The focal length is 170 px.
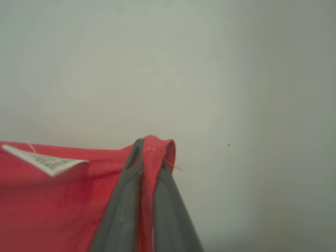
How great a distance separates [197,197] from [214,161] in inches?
3.73

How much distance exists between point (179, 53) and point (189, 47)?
22 millimetres

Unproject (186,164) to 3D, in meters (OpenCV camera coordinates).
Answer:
(0.040, 0.085, 0.380)

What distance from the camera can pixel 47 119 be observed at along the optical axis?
34.7cm

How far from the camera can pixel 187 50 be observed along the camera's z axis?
0.34 m

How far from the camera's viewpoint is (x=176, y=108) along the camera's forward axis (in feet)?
1.19

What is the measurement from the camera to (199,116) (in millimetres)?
369

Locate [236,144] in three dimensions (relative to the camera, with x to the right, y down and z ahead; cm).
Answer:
(14.8, 4.1, 38.2)

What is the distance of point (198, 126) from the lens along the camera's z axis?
1.217 ft

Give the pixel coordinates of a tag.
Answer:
(44,160)

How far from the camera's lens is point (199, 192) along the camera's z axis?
1.291 ft

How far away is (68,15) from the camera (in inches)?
11.94

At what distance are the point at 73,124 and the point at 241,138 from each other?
1.194ft

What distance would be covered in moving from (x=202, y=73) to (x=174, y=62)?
0.06 m

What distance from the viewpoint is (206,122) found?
37.1 centimetres
